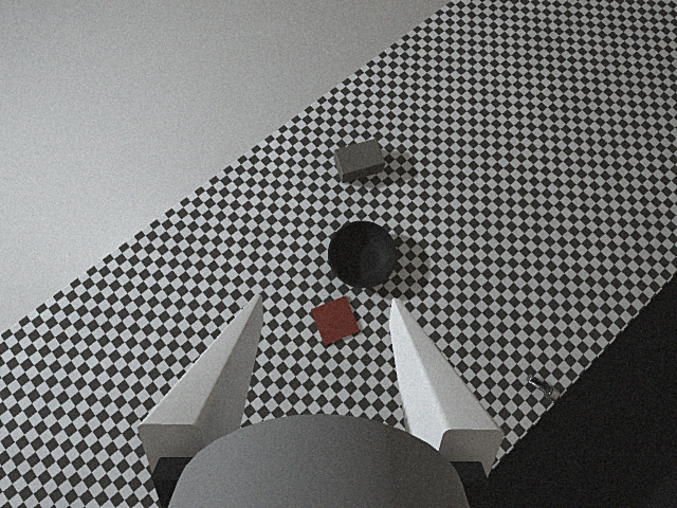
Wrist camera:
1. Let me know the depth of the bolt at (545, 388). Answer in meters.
about 0.423 meters
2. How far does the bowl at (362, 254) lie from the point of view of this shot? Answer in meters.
about 0.461 meters
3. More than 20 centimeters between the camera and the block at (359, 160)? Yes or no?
yes
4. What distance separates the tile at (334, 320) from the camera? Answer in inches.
about 17.4 inches
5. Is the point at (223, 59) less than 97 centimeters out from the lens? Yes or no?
no
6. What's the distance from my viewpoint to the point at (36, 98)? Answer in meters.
about 1.212 meters
